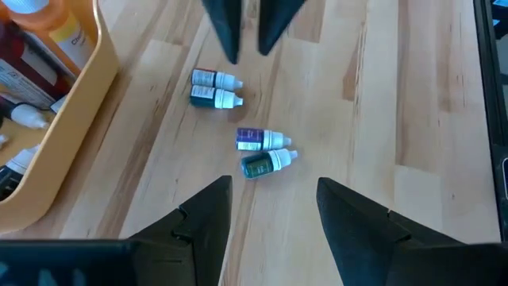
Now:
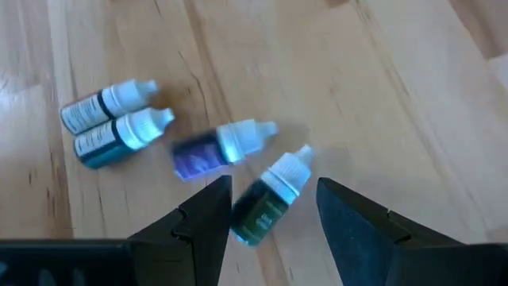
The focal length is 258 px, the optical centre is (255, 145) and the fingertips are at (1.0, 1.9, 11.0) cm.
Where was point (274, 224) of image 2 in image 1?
[263, 174]
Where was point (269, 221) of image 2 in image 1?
[262, 170]
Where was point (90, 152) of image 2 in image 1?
[196, 97]
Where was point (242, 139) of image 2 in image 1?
[273, 140]
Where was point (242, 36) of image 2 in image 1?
[295, 86]
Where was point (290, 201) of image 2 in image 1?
[275, 169]
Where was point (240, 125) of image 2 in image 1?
[275, 133]
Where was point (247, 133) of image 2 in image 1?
[277, 139]
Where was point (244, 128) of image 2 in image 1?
[276, 135]
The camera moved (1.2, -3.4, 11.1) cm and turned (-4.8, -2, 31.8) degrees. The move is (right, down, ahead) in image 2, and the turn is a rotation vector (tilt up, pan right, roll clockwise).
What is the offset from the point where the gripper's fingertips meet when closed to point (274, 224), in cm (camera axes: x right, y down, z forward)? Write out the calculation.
Same point in image 1: (263, 174)
Lens distortion: small
Without the rotation = (263, 174) rotated by (4.8, 2, -31.8) degrees = (280, 142)
Shift in y = 142 − 224 = -82 px
Pixels from centre = 142 − 145 = -3 px
Depth = (focal length × move down − pixels from centre × move ahead) / shift = (258 × (-3.4) − (-3) × 11.1) / (-82) = (-877.2 − (-33.3)) / (-82) = -843.9 / (-82) = 10.3 cm
Right of the camera = (x − centre x) × depth / focal length = (274 − 255) × 10.3 / 258 = 0.8 cm
Down from the camera = (y − centre y) × depth / focal length = (224 − 145) × 10.3 / 258 = 3.2 cm
Offset = (right, down, depth) − fingertips = (0.8, 3.2, 10.3) − (1.0, 1.9, 11.0) = (-0.2, 1.3, -0.7) cm
Between the fingers? yes
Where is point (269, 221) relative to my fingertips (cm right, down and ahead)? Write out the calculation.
Same point in image 1: (262, 170)
Lens distortion: small
Without the rotation = (262, 170) rotated by (4.8, 2, -31.8) degrees = (277, 140)
Shift in y = 140 − 221 = -81 px
Pixels from centre = 140 − 145 = -5 px
Depth = (focal length × move down − pixels from centre × move ahead) / shift = (258 × (-3.4) − (-5) × 11.1) / (-81) = (-877.2 − (-55.5)) / (-81) = -821.7 / (-81) = 10.1 cm
Right of the camera = (x − centre x) × depth / focal length = (269 − 255) × 10.1 / 258 = 0.5 cm
Down from the camera = (y − centre y) × depth / focal length = (221 − 145) × 10.1 / 258 = 3.0 cm
Offset = (right, down, depth) − fingertips = (0.5, 3.0, 10.1) − (1.0, 1.9, 11.0) = (-0.5, 1.1, -0.9) cm
Between the fingers? yes
